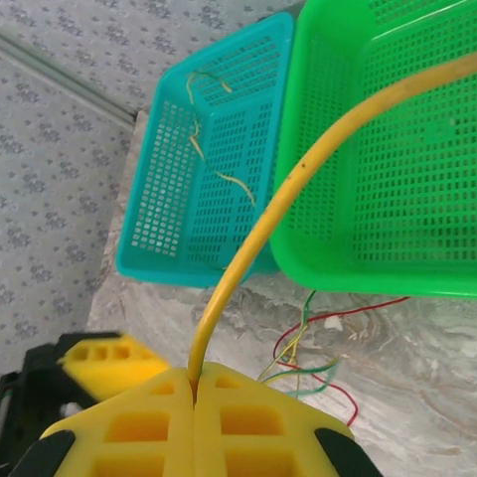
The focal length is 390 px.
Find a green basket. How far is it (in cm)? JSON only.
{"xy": [400, 216], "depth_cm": 40.6}
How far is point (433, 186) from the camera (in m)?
0.393
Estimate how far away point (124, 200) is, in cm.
82.8
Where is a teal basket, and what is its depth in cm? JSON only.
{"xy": [191, 218], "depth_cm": 65.0}
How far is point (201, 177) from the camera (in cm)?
66.1
